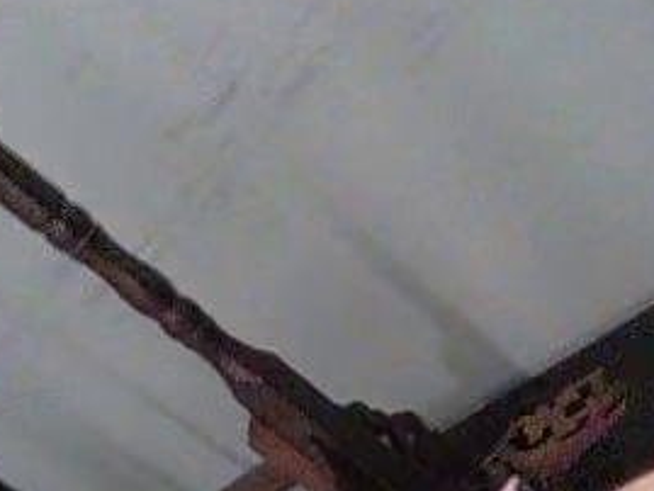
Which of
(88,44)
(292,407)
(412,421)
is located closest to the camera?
(292,407)

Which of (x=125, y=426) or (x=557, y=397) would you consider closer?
(x=557, y=397)

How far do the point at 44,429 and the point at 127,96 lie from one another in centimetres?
20.7

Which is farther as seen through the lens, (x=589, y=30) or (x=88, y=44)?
(x=88, y=44)

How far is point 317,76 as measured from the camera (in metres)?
0.365

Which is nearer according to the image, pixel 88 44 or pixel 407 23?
pixel 407 23

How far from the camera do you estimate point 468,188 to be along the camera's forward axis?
1.250 ft

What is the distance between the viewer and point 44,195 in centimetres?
26.3

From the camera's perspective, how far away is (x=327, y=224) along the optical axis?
40.1 centimetres

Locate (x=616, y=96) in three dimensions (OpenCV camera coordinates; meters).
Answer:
(0.105, -0.054, 0.350)

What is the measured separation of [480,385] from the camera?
0.439 m

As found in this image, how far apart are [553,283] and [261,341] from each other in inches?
5.34

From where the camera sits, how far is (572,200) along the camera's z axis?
1.238ft

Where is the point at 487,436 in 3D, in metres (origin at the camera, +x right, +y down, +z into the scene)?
(0.072, 0.086, 0.421)

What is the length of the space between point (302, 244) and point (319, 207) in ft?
0.066

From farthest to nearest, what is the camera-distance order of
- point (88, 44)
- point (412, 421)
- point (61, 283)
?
point (61, 283)
point (88, 44)
point (412, 421)

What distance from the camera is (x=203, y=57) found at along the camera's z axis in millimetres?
366

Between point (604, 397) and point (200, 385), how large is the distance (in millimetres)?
197

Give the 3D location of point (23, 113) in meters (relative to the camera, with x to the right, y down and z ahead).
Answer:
(-0.118, -0.051, 0.391)

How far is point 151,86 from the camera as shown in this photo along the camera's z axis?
37.7 centimetres

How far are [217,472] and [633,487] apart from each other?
246mm

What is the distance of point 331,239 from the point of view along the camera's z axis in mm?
405

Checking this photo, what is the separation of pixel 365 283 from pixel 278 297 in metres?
0.040
